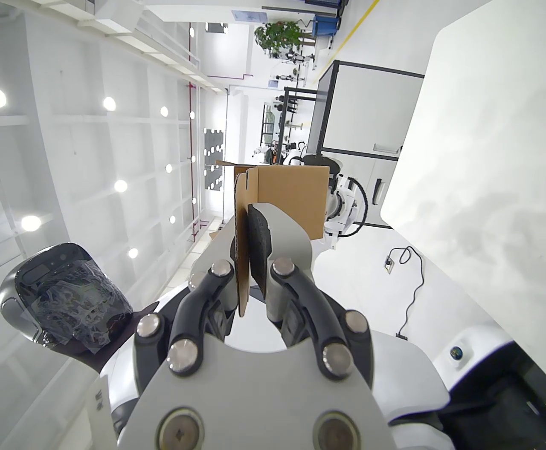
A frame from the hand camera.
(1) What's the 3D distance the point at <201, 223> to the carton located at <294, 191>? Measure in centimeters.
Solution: Approximately 794.5 cm
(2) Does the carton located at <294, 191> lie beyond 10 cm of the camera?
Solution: Yes
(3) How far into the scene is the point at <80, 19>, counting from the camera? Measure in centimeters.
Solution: Approximately 317.8 cm
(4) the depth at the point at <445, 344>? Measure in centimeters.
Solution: Approximately 108.8 cm
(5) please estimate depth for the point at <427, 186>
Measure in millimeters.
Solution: Approximately 540 mm
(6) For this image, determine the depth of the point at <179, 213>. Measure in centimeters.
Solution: Approximately 666.2 cm
